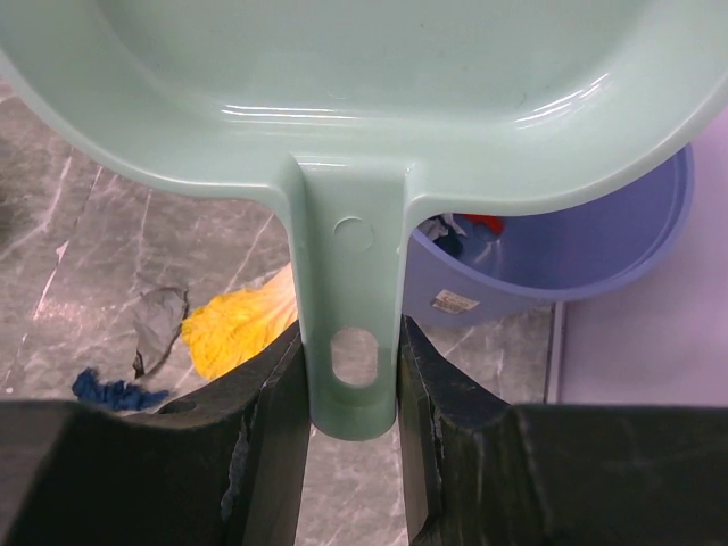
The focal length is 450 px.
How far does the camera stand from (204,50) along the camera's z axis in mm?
104

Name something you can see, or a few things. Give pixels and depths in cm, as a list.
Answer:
- pale green dustpan [364,91]: 10.8 cm
- blue bin [592,250]: 36.2 cm

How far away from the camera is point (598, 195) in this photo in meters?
0.09

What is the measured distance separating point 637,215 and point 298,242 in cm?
31.6

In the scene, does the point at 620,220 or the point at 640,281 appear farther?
the point at 640,281

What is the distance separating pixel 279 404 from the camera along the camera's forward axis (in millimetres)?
78

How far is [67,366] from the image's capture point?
0.49m

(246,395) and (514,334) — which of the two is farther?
(514,334)

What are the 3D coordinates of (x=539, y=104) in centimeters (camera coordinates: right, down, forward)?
(4.1, -4.1, 10.9)

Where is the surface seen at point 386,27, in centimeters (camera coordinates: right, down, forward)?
(0.3, -5.4, 10.0)

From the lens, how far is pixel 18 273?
0.51 metres

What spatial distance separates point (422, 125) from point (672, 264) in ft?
1.35

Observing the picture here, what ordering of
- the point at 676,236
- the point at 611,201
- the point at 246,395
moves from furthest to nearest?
the point at 611,201, the point at 676,236, the point at 246,395

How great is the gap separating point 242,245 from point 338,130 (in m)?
0.47

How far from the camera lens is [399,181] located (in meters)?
0.10

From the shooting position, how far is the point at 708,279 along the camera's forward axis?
0.38 meters

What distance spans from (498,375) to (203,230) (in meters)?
0.40

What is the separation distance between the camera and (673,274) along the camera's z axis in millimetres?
417
